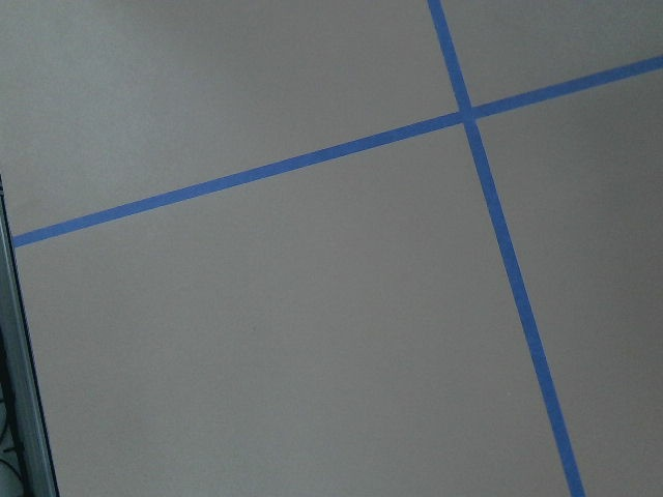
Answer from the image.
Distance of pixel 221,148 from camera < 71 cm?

yes

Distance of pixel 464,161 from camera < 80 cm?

yes

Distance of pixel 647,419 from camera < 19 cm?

no

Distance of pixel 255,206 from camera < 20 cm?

no

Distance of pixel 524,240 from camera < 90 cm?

yes

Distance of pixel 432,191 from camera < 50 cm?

yes

